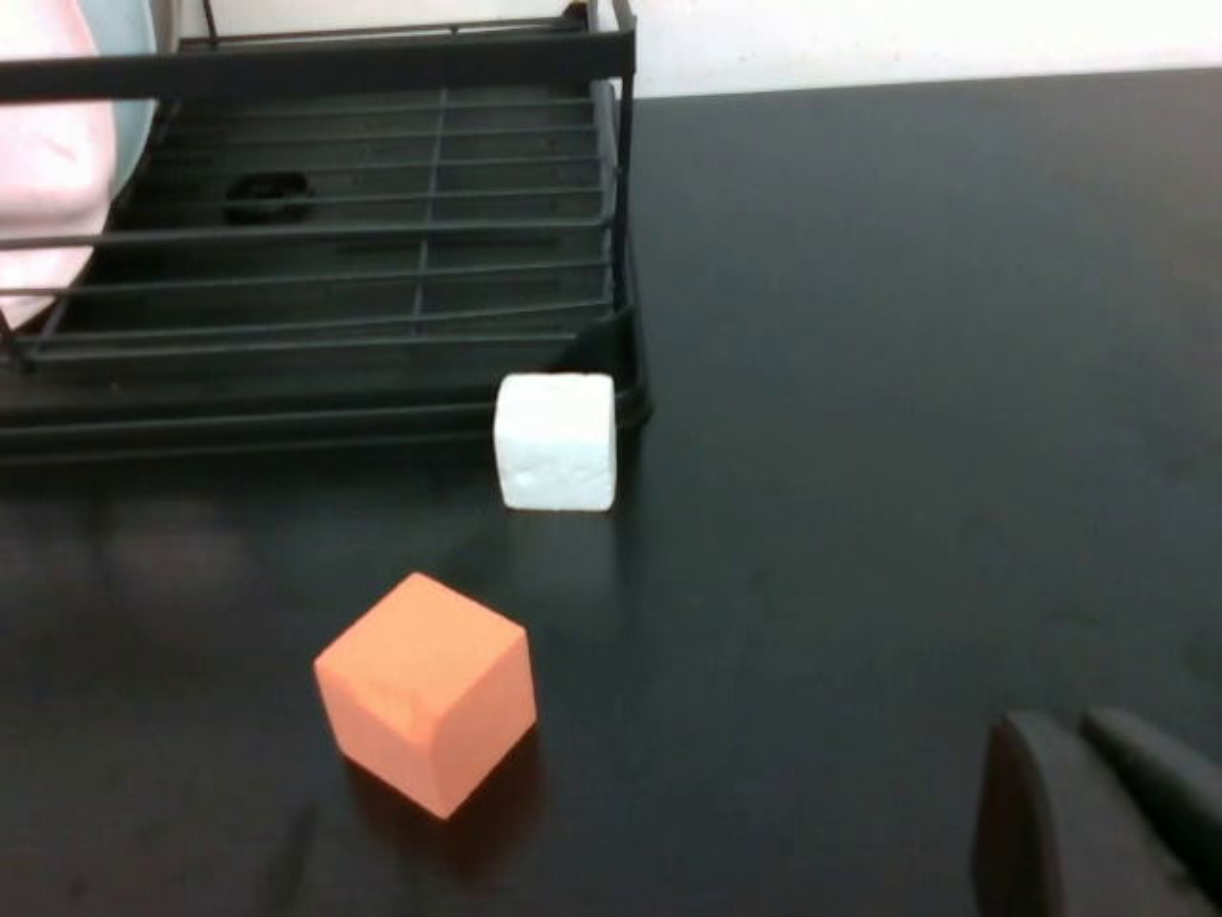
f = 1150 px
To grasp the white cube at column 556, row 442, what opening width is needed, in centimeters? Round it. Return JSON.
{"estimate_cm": 4}

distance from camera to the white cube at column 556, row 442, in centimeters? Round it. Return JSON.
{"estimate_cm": 37}

